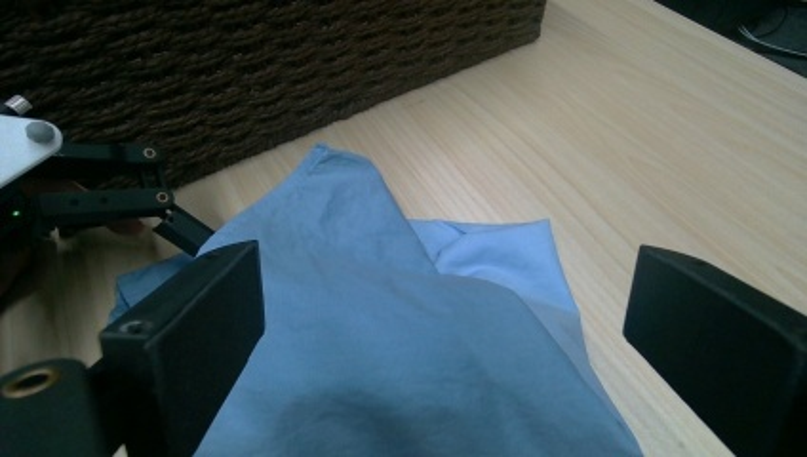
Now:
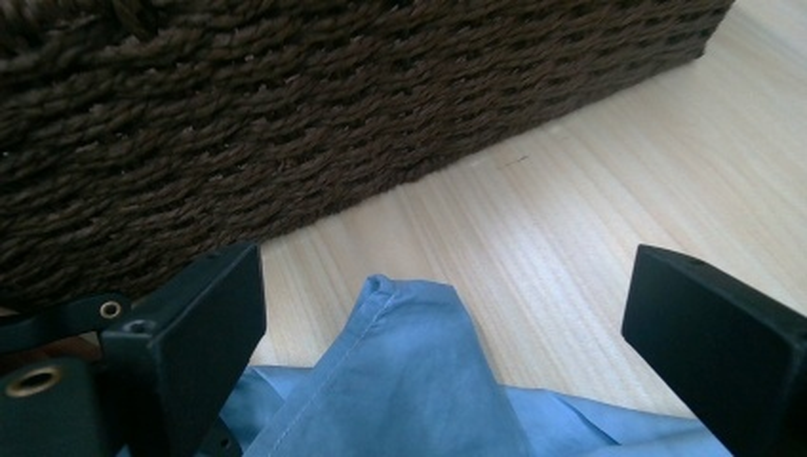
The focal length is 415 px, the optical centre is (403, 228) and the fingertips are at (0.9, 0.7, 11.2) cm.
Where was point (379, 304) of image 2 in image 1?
[318, 154]
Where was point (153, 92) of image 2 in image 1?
[177, 23]
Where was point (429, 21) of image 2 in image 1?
out of view
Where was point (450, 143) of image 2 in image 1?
[367, 88]
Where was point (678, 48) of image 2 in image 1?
[518, 28]
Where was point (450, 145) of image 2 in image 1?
[367, 90]
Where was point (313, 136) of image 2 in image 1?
[272, 69]
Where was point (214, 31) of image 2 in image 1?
out of view
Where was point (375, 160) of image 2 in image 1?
[315, 95]
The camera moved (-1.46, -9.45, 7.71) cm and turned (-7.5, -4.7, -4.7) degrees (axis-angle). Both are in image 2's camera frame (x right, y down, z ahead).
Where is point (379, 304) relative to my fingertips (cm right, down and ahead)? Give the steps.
In image 1: (318, 154)
Lens distortion: small
Corrected for the turn = (318, 154) rotated by (7.5, 4.7, 4.7) degrees = (359, 92)
Disparity in y = 92 − 304 = -212 px
Pixels from centre = 92 − 228 = -136 px
Depth = (focal length × move down − pixels from centre × move ahead) ÷ disparity = (415 × (-9.45) − (-136) × 7.71) ÷ (-212) = (-3921.75 − (-1048.56)) ÷ (-212) = -2873.19 ÷ (-212) = 13.6 cm
Right of the camera = (x − centre x) × depth ÷ focal length = (379 − 403) × 13.6 ÷ 415 = -0.8 cm
Down from the camera = (y − centre y) × depth ÷ focal length = (304 − 228) × 13.6 ÷ 415 = 2.5 cm
From the fingertips = (right, down, depth) − fingertips = (-0.8, 2.5, 13.6) − (0.9, 0.7, 11.2) = (-1.7, 1.8, 2.4) cm
Would the fingertips close on that exact spot? no
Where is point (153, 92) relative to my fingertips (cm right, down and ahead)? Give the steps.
In image 1: (177, 23)
Lens distortion: small
Corrected for the turn = (177, 23) rotated by (7.5, 4.7, 4.7) degrees = (224, -57)
Disparity in y = -57 − 92 = -149 px
Pixels from centre = -57 − 228 = -285 px
Depth = (focal length × move down − pixels from centre × move ahead) ÷ disparity = (415 × (-9.45) − (-285) × 7.71) ÷ (-149) = (-3921.75 − (-2197.35)) ÷ (-149) = -1724.4 ÷ (-149) = 11.6 cm
Right of the camera = (x − centre x) × depth ÷ focal length = (153 − 403) × 11.6 ÷ 415 = -7.0 cm
Down from the camera = (y − centre y) × depth ÷ focal length = (92 − 228) × 11.6 ÷ 415 = -3.8 cm
From the fingertips = (right, down, depth) − fingertips = (-7.0, -3.8, 11.6) − (0.9, 0.7, 11.2) = (-7.9, -4.5, 0.4) cm
Would the fingertips close on that exact spot? no
